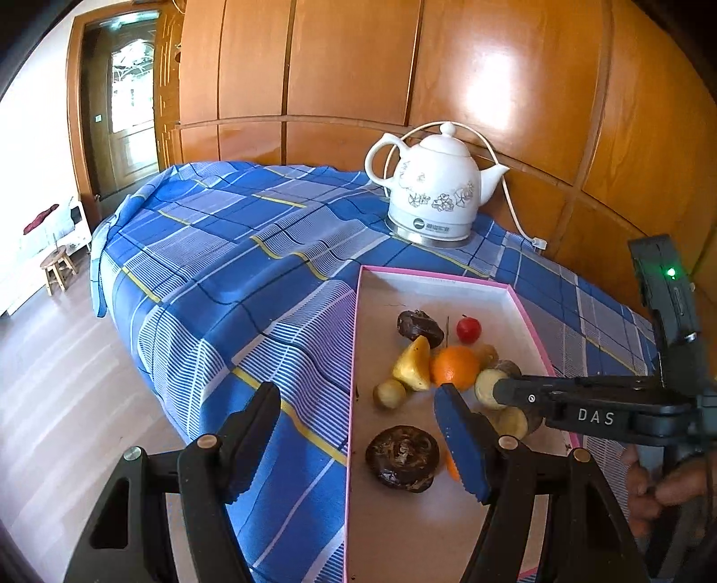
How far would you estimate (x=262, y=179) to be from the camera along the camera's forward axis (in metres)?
0.61

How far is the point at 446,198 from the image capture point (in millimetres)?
358

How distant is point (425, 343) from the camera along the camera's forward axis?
218 mm

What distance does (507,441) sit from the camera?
0.07 meters

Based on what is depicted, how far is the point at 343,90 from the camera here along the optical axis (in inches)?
19.86

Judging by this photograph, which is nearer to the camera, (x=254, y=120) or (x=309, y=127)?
(x=309, y=127)

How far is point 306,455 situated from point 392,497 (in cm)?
6.7

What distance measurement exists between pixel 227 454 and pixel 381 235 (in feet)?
1.29

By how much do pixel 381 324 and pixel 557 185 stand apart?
471 mm

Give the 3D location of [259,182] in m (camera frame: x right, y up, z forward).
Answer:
(-0.238, 0.318, 0.591)

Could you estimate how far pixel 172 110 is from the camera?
4.375 ft

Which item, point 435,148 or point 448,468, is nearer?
point 448,468

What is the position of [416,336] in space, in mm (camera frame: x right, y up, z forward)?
(52, -20, 231)

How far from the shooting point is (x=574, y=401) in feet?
0.30

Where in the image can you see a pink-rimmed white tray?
(359, 341)

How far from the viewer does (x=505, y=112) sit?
1.203ft

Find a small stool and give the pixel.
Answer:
[56, 269]

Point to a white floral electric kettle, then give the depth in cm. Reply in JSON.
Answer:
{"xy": [433, 189], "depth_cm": 35.6}

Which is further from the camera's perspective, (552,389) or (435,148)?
(435,148)

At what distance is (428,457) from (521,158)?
544 mm
